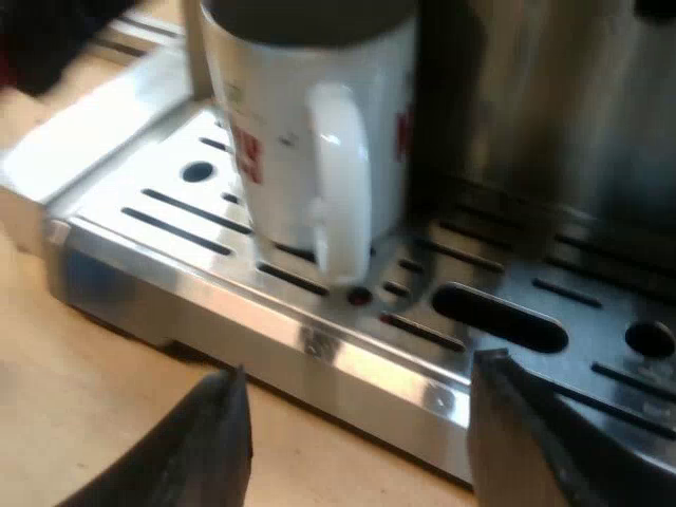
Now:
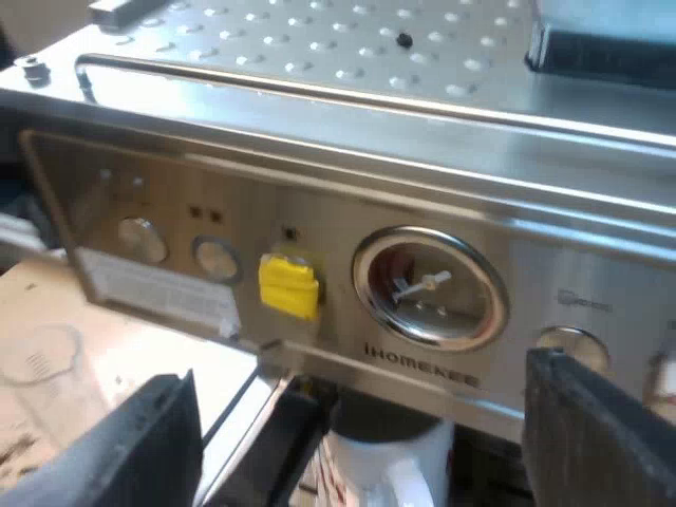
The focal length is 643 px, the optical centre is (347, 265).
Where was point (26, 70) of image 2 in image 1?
out of view
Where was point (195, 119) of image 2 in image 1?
out of view
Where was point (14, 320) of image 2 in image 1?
out of view
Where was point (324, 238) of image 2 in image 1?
out of view
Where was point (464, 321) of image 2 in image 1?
out of view
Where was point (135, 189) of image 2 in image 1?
out of view
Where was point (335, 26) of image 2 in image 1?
out of view
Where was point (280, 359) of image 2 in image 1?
out of view
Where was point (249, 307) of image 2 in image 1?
out of view
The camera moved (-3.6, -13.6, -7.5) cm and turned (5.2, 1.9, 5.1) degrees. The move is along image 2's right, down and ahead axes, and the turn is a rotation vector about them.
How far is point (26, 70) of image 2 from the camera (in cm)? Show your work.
Same point in image 1: out of view, so can't triangulate
Estimated depth ≈ 22.2 cm
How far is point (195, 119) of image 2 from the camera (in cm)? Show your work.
Same point in image 1: out of view, so can't triangulate
Estimated depth ≈ 19.1 cm
